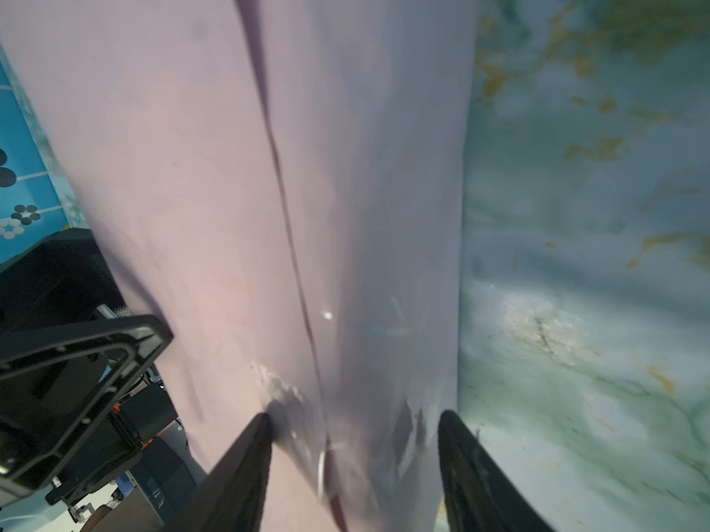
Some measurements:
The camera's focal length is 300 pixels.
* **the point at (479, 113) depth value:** 0.095 meters.
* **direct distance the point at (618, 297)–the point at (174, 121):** 0.130 meters.
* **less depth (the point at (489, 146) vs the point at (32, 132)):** The point at (489, 146).
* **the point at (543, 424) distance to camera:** 0.129 meters.
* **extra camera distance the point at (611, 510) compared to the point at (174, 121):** 0.068 meters.
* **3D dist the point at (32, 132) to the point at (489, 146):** 0.552 meters.
